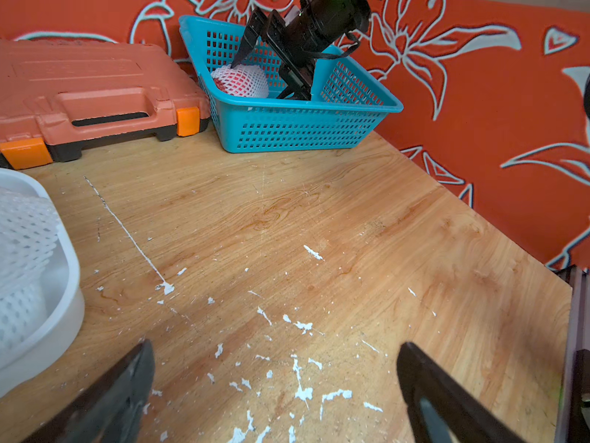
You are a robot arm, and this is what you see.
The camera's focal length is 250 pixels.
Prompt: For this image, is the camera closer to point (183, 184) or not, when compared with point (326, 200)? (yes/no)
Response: yes

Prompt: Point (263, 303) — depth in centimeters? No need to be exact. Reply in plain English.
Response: Point (263, 303) sits about 26 centimetres away.

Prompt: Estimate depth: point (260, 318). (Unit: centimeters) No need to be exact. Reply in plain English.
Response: It's 25 centimetres away.

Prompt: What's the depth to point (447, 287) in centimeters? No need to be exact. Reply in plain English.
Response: 37 centimetres.

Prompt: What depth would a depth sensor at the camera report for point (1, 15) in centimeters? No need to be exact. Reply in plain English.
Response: Roughly 29 centimetres.

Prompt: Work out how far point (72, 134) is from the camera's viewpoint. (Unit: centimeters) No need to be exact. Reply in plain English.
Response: Around 26 centimetres.

